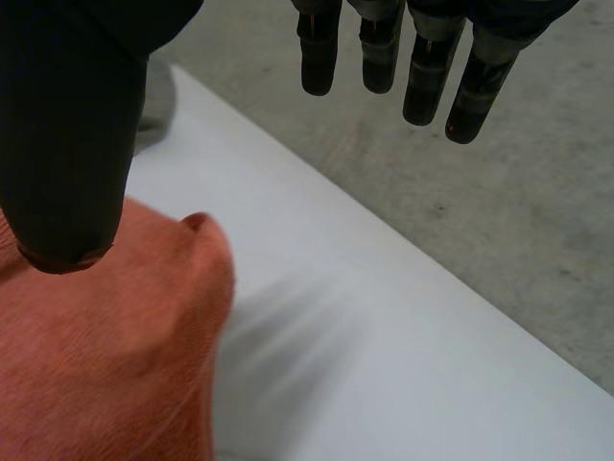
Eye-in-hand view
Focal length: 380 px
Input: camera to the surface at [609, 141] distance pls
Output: 50.4 cm.
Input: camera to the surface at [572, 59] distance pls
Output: 50.7 cm.
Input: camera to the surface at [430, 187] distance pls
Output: 62.9 cm.
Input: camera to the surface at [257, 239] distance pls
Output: 40.6 cm.
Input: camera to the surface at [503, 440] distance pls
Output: 33.9 cm.
